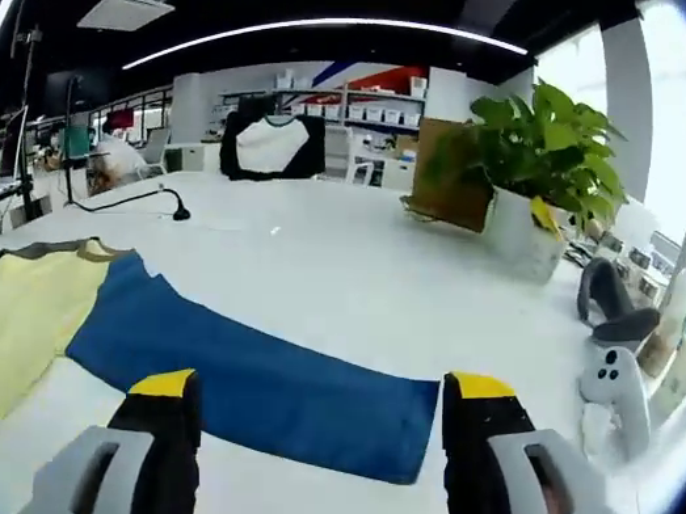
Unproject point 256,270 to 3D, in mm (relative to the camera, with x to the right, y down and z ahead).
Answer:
(-111, 18, 343)

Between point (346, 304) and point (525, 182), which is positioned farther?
point (525, 182)

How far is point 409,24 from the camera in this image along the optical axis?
2.509 metres

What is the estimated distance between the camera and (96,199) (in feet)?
1.966

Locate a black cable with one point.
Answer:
[122,199]

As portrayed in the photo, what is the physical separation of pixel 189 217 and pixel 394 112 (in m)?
4.705

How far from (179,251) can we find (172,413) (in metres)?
0.359

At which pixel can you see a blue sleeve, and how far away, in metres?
(260, 383), 0.182 metres

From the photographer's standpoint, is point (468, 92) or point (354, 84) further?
point (354, 84)

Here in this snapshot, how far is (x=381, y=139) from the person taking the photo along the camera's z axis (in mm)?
3175

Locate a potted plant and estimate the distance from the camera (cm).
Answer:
[529, 167], 36.4 cm

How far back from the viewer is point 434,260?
1.429 feet

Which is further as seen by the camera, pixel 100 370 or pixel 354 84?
pixel 354 84

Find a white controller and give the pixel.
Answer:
(613, 383)

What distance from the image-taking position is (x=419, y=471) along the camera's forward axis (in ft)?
0.427

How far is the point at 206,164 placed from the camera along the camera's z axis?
10.102 ft

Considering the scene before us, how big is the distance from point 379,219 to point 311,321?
388 millimetres

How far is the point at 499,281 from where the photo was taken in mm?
387

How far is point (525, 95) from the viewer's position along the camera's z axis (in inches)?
114.74

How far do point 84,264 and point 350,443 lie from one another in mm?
412

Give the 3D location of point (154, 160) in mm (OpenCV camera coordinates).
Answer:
(-1768, -911, 2051)
